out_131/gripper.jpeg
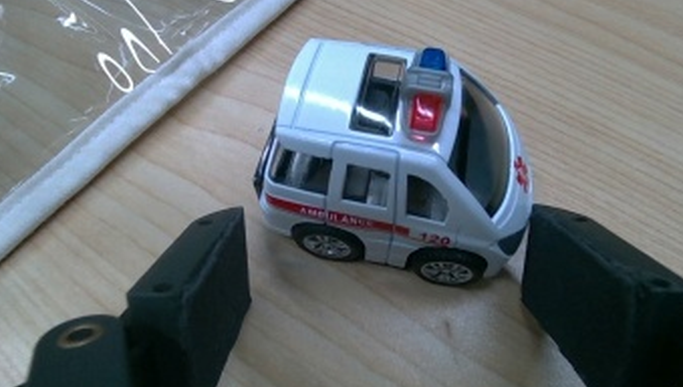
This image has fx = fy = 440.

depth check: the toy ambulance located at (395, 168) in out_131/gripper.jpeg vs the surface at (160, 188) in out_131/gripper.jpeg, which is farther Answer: the surface at (160, 188) in out_131/gripper.jpeg
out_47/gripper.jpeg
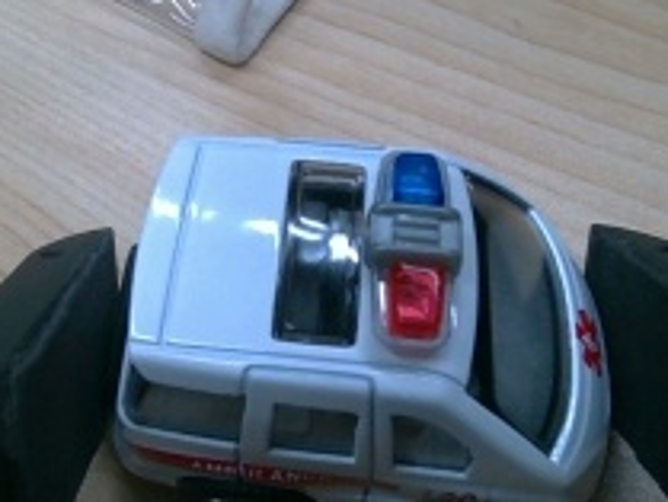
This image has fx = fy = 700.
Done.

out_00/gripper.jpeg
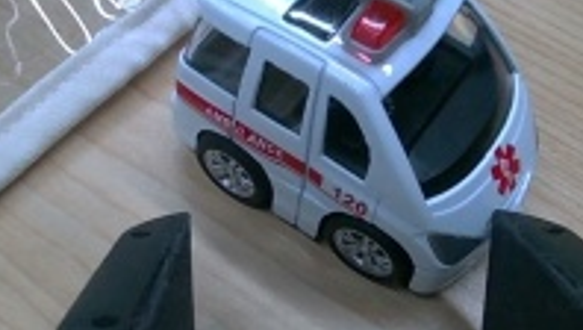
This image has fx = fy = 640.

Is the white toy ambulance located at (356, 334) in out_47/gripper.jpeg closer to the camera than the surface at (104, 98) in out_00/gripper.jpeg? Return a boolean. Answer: true
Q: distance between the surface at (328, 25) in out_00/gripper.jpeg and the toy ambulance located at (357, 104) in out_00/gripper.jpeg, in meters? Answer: ~0.012 m
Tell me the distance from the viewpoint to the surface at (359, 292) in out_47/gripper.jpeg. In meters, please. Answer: ~0.077 m
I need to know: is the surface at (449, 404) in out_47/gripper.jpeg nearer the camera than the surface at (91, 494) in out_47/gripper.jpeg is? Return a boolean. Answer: true
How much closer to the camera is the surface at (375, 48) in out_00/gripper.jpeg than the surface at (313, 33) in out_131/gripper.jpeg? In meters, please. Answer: 0.069 m
